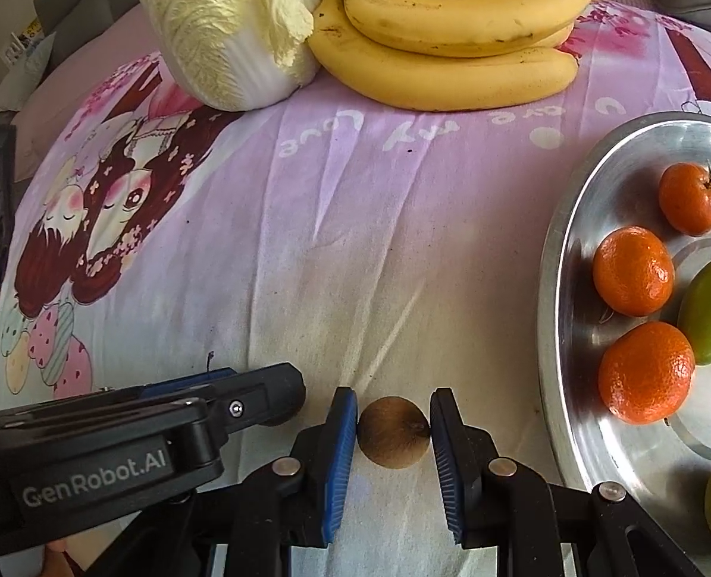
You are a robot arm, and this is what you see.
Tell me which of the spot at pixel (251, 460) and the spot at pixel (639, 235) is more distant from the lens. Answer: The spot at pixel (251, 460)
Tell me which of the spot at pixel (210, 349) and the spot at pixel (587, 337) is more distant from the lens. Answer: The spot at pixel (210, 349)
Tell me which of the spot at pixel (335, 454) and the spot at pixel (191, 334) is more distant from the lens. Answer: The spot at pixel (191, 334)
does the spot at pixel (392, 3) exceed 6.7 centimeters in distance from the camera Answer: Yes
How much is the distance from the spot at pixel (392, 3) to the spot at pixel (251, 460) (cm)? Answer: 24.8 centimeters
